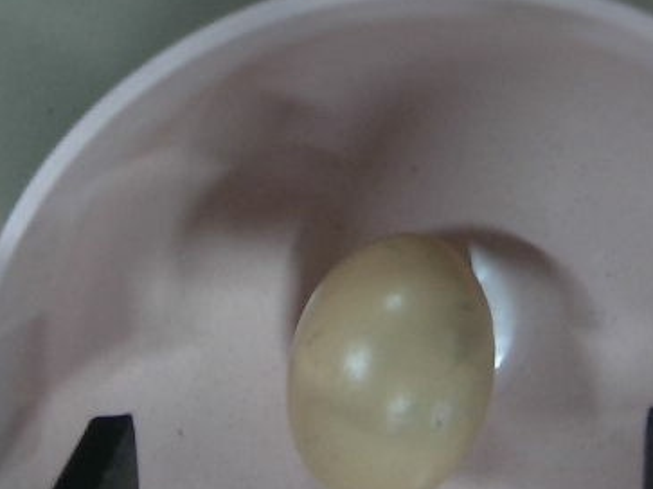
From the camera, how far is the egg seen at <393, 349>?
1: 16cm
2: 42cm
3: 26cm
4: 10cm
1

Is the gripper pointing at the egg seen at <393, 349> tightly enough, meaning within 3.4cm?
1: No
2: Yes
2

